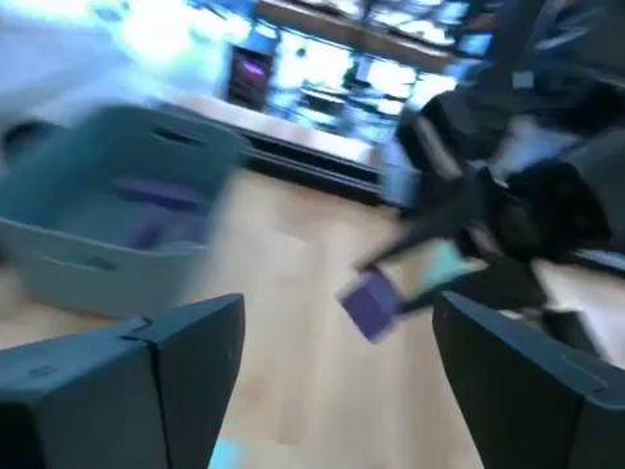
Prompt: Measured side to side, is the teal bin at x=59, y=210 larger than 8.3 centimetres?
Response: Yes.

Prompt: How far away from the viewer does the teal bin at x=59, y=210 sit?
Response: Somewhere near 341 millimetres.

